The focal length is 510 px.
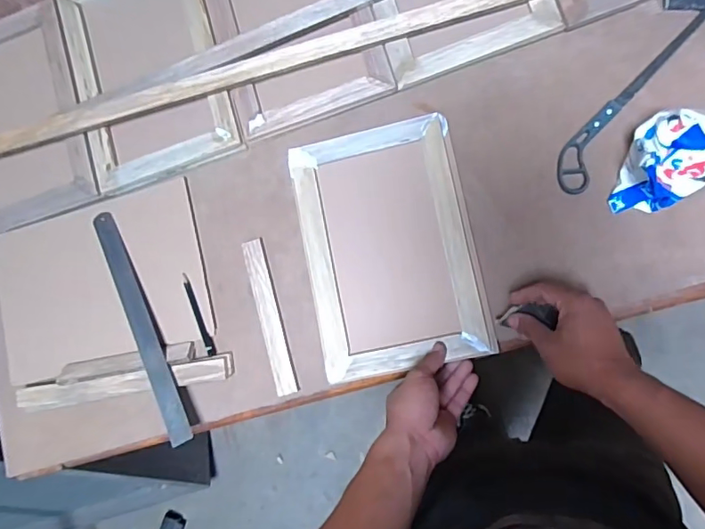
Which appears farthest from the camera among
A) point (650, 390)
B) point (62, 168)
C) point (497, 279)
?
point (62, 168)

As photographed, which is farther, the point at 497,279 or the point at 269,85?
the point at 269,85

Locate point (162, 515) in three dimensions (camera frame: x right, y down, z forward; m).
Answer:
(-0.523, 0.695, 1.453)

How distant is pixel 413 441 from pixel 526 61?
472 mm

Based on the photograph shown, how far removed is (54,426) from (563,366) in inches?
25.25

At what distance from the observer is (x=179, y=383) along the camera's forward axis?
2.144 feet

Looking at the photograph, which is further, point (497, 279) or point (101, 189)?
point (101, 189)

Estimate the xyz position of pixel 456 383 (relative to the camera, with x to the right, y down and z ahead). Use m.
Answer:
(0.122, 0.139, 0.588)

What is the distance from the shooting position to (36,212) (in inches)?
28.16

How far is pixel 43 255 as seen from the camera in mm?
710

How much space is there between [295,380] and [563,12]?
54.9 cm

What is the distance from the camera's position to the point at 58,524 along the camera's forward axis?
4.770 ft

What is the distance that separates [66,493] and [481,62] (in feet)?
4.791

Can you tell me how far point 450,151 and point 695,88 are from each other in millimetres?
291

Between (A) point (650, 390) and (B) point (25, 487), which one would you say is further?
(B) point (25, 487)

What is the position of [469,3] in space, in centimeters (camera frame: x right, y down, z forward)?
(14.4, -31.8, 61.7)

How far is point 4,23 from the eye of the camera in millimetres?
791

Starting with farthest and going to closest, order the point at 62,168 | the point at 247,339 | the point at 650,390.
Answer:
the point at 62,168
the point at 247,339
the point at 650,390

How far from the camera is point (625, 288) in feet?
1.859

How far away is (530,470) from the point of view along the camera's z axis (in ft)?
1.560

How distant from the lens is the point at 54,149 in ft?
2.407

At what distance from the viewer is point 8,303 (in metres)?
0.724

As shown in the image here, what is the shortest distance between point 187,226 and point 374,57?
32.7 centimetres
